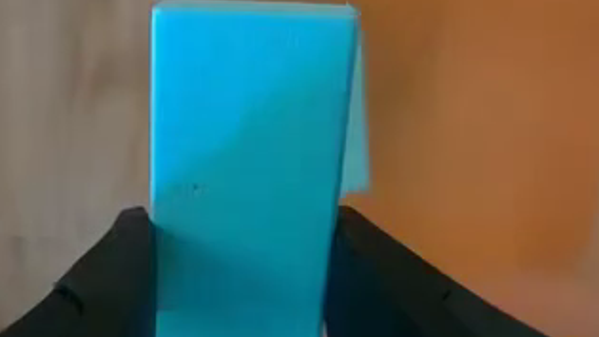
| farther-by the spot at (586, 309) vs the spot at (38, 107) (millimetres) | 74 |
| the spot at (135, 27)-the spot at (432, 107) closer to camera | spot at (135, 27) |
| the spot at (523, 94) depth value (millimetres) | 244 |
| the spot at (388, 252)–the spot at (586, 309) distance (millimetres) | 204 |
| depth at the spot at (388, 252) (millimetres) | 93 |
